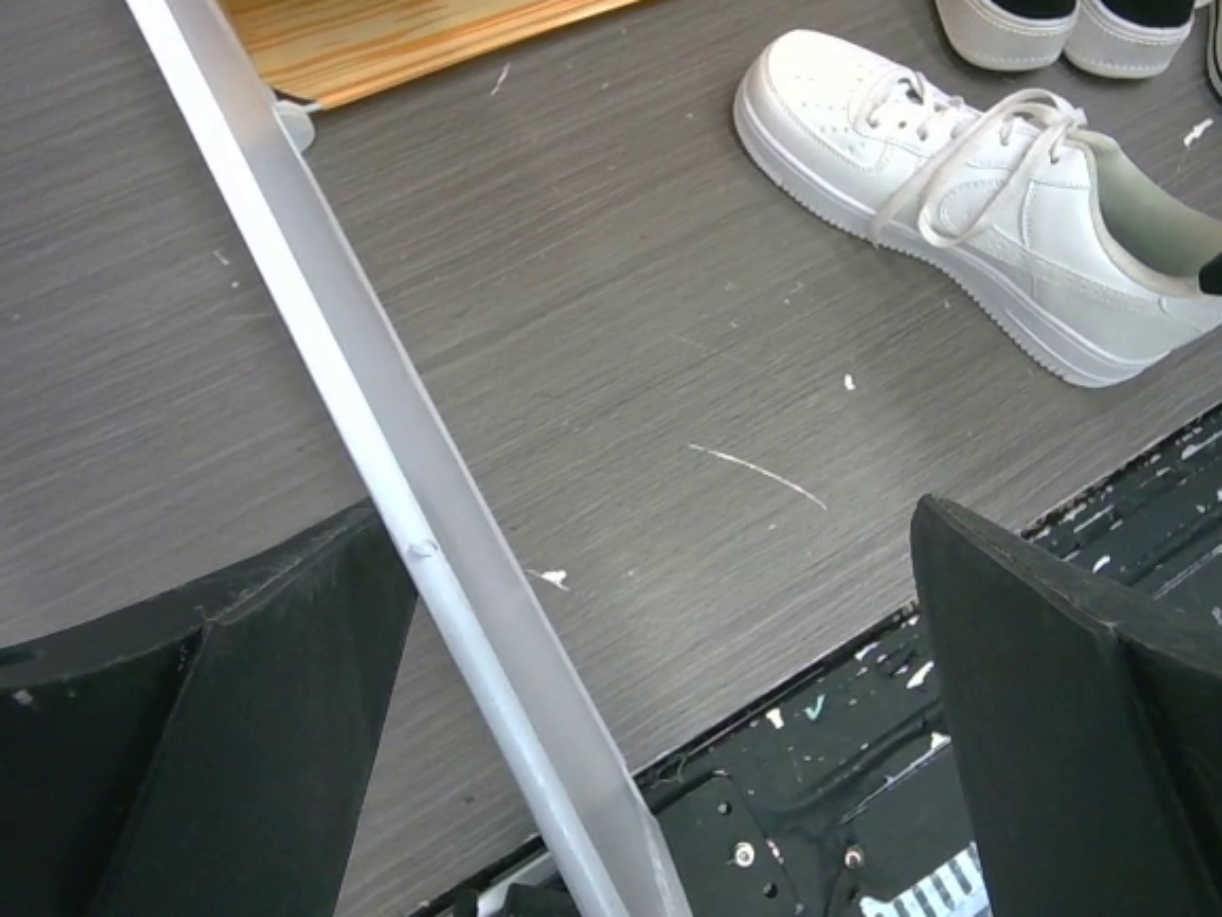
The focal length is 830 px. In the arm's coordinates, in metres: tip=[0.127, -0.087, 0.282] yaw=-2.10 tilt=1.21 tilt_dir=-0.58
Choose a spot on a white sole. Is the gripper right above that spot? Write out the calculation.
White sole: pixel (1066, 354)
Where the gripper would land: (606, 620)
Offset right in the image ≈ 0.245 m
Offset up in the image ≈ 0.142 m
Image right, in the arm's axes = (cos(yaw), sin(yaw)) = (cos(-2.10), sin(-2.10)) = (-0.505, -0.863)
Image up, in the arm's axes = (-sin(yaw), cos(yaw)) = (0.863, -0.505)
Move = offset right * image right + offset up * image up = 0.245 * (-0.505, -0.863) + 0.142 * (0.863, -0.505) = (-0.001, -0.283) m
Target = tip + move = (0.127, -0.087) + (-0.001, -0.283) = (0.126, -0.370) m
Distance to move = sqrt((-0.001)^2 + (-0.283)^2) = 0.283 m
Lined up (within 0.02 m)? 0.283 >= 0.02, so no
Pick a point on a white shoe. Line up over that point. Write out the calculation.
White shoe: pixel (1028, 206)
Where the gripper would land: (606, 620)
Offset right in the image ≈ 0.192 m
Offset up in the image ≈ 0.188 m
Image right, in the arm's axes = (cos(yaw), sin(yaw)) = (cos(-2.10), sin(-2.10)) = (-0.505, -0.863)
Image up, in the arm's axes = (-sin(yaw), cos(yaw)) = (0.863, -0.505)
Move = offset right * image right + offset up * image up = 0.192 * (-0.505, -0.863) + 0.188 * (0.863, -0.505) = (0.065, -0.261) m
Target = tip + move = (0.127, -0.087) + (0.065, -0.261) = (0.192, -0.348) m
Distance to move = sqrt(0.065^2 + (-0.261)^2) = 0.269 m
Lined up to begin with (within 0.02 m)? 0.269 >= 0.02, so no
